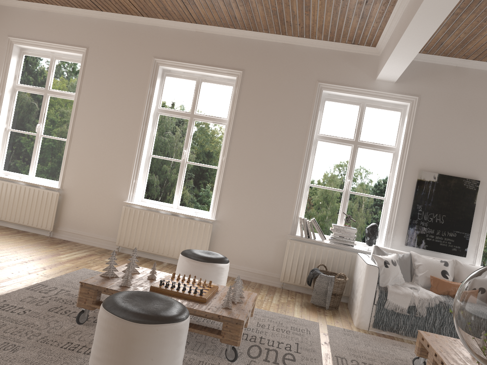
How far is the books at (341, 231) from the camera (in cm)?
521.5
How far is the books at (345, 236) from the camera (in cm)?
519.8
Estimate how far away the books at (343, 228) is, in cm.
519.6
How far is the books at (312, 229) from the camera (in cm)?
525.3
